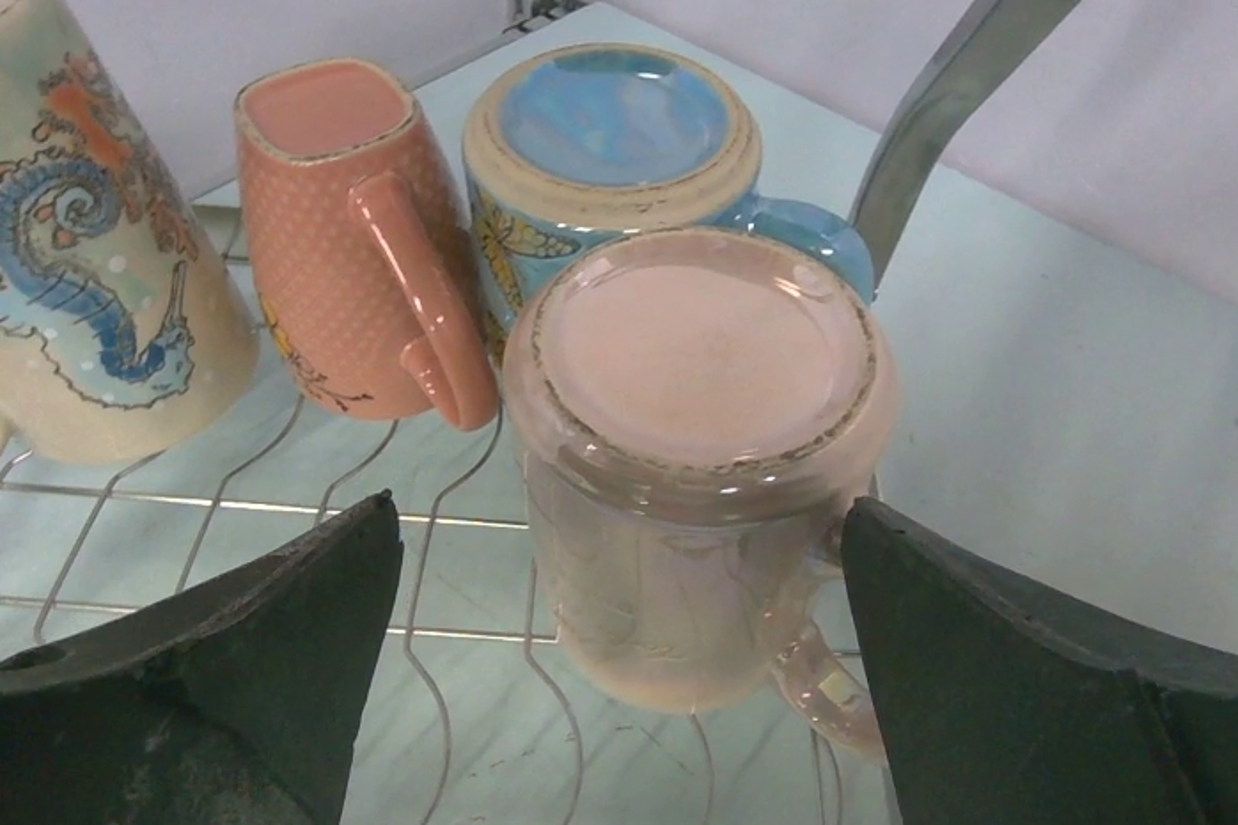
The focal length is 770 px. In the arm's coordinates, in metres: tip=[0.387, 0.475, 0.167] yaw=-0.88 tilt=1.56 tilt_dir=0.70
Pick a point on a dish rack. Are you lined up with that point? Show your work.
Dish rack: pixel (508, 762)
Going straight down, the gripper lands at: (618, 515)
Gap right in the picture ~ -0.029 m
Gap up in the picture ~ -0.020 m
Picture right, in the arm's axes = (cos(yaw), sin(yaw)) = (cos(-0.88), sin(-0.88)) = (0.637, -0.771)
Picture up, in the arm's axes = (-sin(yaw), cos(yaw)) = (0.771, 0.637)
Move = gap right * picture right + gap up * picture up = -0.029 * (0.637, -0.771) + (-0.020) * (0.771, 0.637) = (-0.034, 0.010) m
Target = tip + move = (0.387, 0.475) + (-0.034, 0.010) = (0.353, 0.485) m
Length of the move = sqrt((-0.034)**2 + 0.010**2) = 0.035 m
Lined up (within 0.02 m)? 0.035 >= 0.02, so no
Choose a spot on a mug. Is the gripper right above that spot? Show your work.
Mug: pixel (362, 252)
Going straight down, the gripper lands at: (618, 515)
Gap right in the picture ~ -0.078 m
Gap up in the picture ~ 0.103 m
Picture right, in the arm's axes = (cos(yaw), sin(yaw)) = (cos(-0.88), sin(-0.88)) = (0.637, -0.771)
Picture up, in the arm's axes = (-sin(yaw), cos(yaw)) = (0.771, 0.637)
Move = gap right * picture right + gap up * picture up = -0.078 * (0.637, -0.771) + 0.103 * (0.771, 0.637) = (0.030, 0.126) m
Target = tip + move = (0.387, 0.475) + (0.030, 0.126) = (0.417, 0.601) m
Length of the move = sqrt(0.030**2 + 0.126**2) = 0.130 m
Lined up (within 0.02 m)? 0.130 >= 0.02, so no
